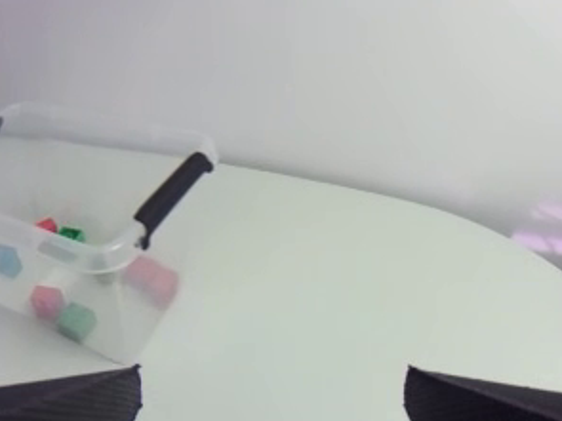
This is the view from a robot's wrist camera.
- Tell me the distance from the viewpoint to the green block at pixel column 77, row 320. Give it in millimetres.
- roughly 375 millimeters
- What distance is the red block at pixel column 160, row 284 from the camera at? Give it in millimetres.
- roughly 423 millimeters
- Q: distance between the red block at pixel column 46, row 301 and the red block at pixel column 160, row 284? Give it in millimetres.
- roughly 117 millimeters
